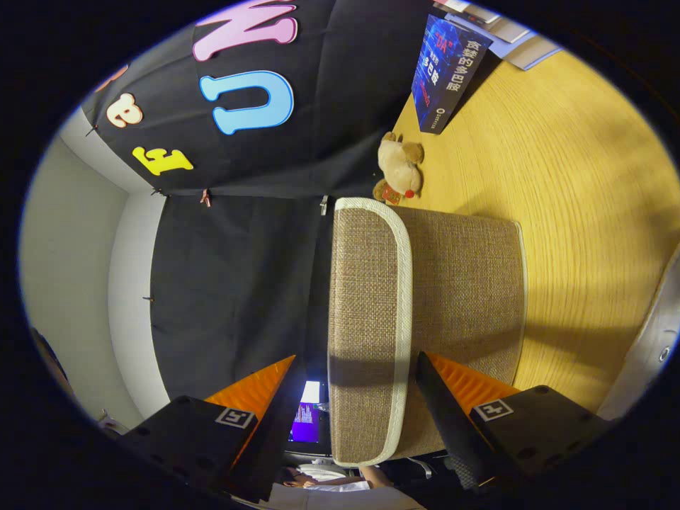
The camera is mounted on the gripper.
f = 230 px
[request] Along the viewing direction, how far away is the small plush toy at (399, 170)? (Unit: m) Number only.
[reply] 0.443
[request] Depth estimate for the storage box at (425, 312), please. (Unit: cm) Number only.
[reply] 15.0
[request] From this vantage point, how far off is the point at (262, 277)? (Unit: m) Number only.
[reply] 1.092
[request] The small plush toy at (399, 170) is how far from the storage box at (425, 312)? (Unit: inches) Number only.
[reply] 15.3
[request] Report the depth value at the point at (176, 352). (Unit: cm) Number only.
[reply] 98.7
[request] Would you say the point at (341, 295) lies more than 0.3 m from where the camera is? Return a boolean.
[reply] false
